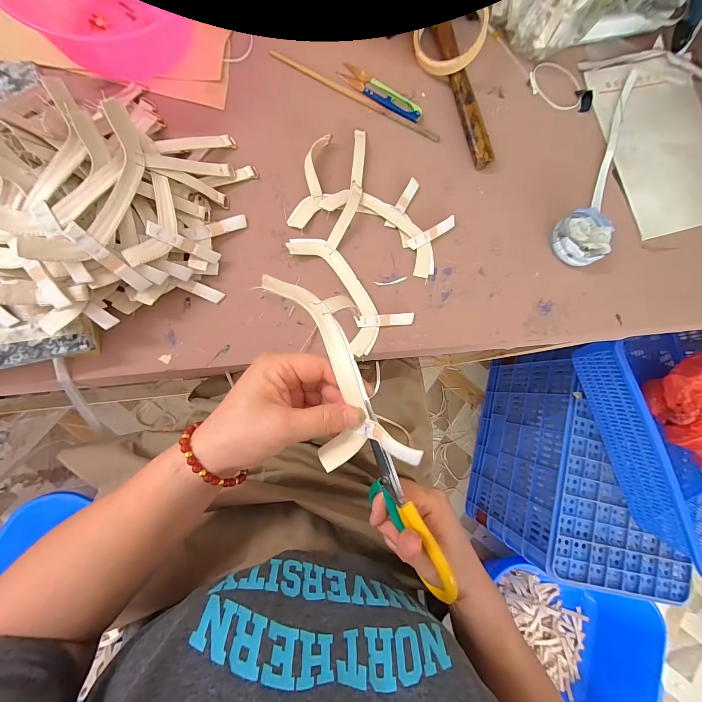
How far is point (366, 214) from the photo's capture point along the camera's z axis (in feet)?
1.252

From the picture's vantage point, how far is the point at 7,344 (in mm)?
285

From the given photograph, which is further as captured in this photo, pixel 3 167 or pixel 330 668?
pixel 3 167

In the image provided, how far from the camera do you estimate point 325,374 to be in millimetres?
228

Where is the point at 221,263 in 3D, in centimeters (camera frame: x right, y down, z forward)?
(-14.8, -10.0, 35.2)

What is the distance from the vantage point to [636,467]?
0.676m

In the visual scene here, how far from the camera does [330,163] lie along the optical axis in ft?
1.252

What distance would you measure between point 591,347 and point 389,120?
2.113 feet

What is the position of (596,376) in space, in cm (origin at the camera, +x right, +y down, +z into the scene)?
(55.7, 5.7, 69.9)

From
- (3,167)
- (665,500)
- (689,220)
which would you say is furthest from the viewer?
(665,500)

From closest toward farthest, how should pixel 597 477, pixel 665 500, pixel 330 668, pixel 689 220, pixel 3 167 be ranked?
1. pixel 330 668
2. pixel 3 167
3. pixel 689 220
4. pixel 665 500
5. pixel 597 477

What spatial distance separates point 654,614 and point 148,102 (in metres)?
1.657

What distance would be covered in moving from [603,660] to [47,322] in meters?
1.610

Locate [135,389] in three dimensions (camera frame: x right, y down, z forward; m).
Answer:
(-0.601, 0.106, 0.861)

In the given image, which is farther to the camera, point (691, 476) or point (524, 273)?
point (691, 476)

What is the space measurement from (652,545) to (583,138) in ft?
3.075

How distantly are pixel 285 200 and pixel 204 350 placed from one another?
0.664 ft

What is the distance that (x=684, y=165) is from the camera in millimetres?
472

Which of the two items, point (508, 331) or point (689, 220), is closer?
point (508, 331)

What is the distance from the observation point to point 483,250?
407mm

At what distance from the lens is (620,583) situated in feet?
2.404

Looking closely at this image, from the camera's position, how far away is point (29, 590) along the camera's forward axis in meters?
0.209

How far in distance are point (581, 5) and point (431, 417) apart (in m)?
0.970
